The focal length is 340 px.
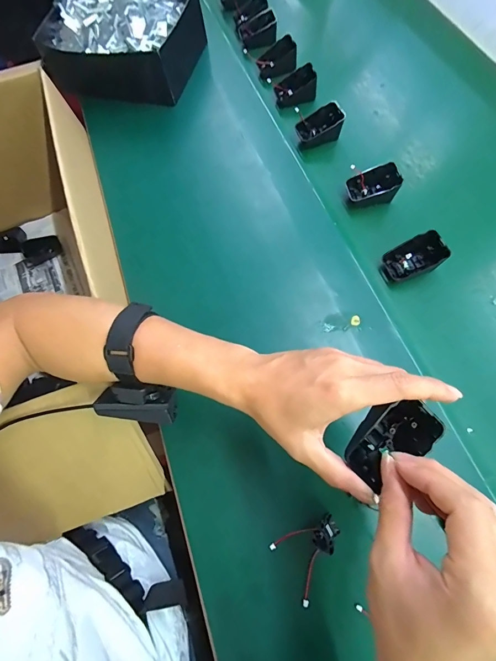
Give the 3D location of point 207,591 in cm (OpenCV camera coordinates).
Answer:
(-3.9, 25.4, 32.6)

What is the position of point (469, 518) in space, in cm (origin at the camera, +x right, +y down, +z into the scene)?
(11.2, 9.6, 17.0)

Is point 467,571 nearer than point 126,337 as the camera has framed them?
Yes

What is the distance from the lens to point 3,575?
0.243 m

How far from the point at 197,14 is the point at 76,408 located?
68.5 centimetres

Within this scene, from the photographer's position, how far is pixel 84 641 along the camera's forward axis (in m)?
0.307

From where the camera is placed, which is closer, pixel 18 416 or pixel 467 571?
pixel 467 571

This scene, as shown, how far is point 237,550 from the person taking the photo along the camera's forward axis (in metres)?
0.339

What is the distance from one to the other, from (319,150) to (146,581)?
644 mm

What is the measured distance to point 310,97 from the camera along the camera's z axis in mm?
564

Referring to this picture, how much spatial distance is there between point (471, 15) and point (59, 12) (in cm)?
75.3

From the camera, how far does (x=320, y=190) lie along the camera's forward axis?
50.7cm

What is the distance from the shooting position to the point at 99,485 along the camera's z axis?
37.3 cm

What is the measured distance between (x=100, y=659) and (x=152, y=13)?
86.8 centimetres

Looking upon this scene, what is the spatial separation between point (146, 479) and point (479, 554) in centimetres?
33.7

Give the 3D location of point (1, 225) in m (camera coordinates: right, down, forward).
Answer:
(-0.516, -0.219, 0.702)

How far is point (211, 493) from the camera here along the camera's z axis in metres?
0.376

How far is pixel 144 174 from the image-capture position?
596mm

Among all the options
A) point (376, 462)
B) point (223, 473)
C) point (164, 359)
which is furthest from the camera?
point (223, 473)

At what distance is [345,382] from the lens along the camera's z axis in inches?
9.06

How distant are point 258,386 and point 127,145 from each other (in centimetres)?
54.6

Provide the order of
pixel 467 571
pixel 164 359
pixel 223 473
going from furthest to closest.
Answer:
pixel 223 473
pixel 164 359
pixel 467 571

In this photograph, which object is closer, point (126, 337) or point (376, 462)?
point (376, 462)
